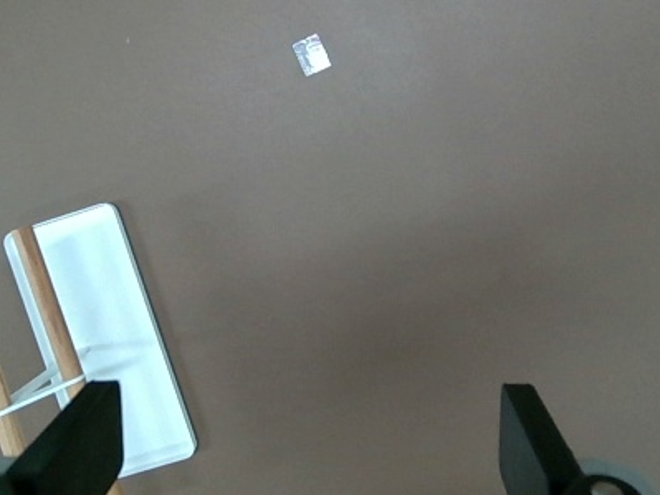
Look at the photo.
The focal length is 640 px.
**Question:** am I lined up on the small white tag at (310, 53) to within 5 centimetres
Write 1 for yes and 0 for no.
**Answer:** 0

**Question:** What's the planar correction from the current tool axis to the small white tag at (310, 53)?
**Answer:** 2.9 centimetres left, 11.3 centimetres up

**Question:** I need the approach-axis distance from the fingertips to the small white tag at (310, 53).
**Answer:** 40.8 centimetres

